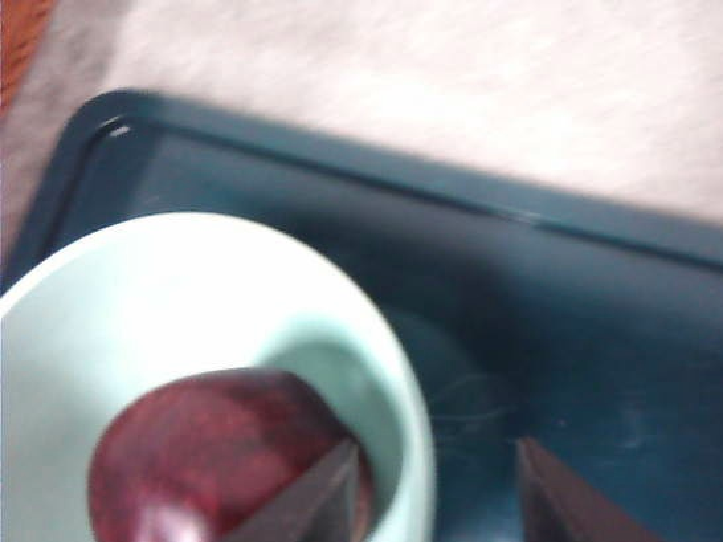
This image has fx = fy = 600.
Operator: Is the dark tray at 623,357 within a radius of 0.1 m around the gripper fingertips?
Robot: Yes.
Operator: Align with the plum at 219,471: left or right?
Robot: left
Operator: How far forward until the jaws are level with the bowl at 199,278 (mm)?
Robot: 50
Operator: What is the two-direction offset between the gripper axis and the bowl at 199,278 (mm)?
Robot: 64 left; 23 up
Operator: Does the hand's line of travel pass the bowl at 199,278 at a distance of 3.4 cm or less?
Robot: No.
